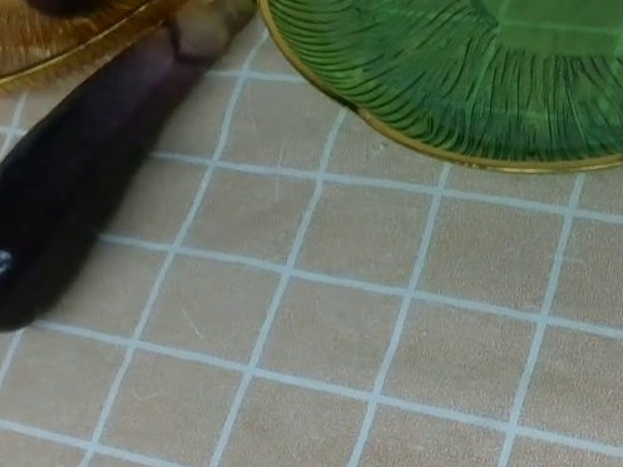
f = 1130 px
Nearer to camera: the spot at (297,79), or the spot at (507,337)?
the spot at (507,337)
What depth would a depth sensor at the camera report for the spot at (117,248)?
0.43 metres
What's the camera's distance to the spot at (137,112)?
0.44 metres
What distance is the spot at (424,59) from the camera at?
0.41 metres
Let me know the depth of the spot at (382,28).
0.42 metres
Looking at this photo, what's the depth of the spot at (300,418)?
0.37 metres
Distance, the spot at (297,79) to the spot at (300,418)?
0.13 metres
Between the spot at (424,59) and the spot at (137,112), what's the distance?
0.11 metres
